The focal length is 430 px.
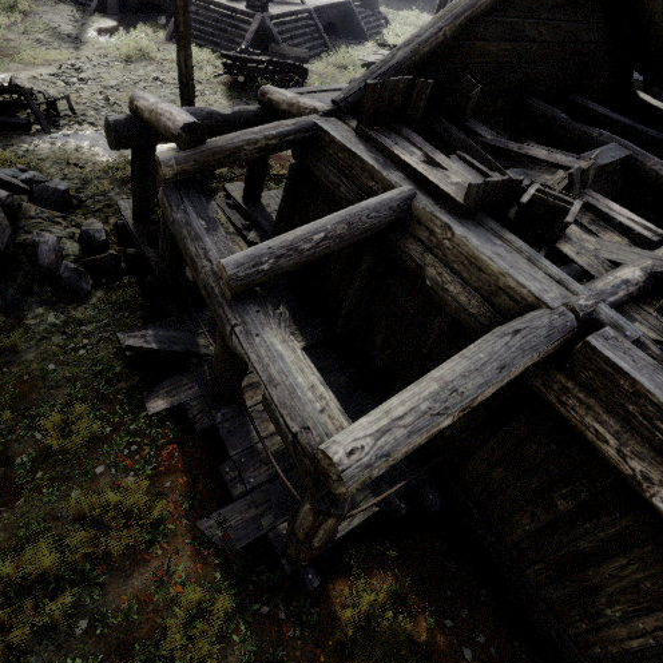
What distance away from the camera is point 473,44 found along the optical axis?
6858mm

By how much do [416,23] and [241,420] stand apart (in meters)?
31.6

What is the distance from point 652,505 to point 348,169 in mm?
4866

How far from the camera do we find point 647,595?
159 inches

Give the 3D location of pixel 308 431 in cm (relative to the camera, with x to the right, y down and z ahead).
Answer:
(-20, 82, 369)

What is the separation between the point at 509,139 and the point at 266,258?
519 centimetres

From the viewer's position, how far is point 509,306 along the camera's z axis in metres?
4.20

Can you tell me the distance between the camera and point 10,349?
20.7ft

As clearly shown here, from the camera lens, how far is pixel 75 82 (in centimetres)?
1318

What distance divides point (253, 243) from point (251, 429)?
13.7ft

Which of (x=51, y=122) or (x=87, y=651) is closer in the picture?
(x=87, y=651)

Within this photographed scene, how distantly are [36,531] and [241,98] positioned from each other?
14.3m

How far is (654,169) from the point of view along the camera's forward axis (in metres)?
6.79

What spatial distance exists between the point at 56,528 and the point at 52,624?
914 mm

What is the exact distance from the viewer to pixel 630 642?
4324 millimetres

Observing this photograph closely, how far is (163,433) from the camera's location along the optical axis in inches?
233

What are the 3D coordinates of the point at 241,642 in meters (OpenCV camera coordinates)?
(-0.91, 3.09, 4.58)

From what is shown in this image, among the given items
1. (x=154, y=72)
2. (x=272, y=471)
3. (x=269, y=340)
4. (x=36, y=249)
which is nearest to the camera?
(x=269, y=340)

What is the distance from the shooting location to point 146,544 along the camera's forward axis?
4907mm

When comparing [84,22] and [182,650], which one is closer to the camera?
[182,650]

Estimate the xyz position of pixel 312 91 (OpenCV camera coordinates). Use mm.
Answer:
(-377, -4684, 7941)

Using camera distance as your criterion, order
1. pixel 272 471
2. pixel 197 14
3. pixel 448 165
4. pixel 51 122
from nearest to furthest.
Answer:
pixel 448 165
pixel 272 471
pixel 51 122
pixel 197 14

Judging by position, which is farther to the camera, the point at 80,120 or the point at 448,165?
the point at 80,120
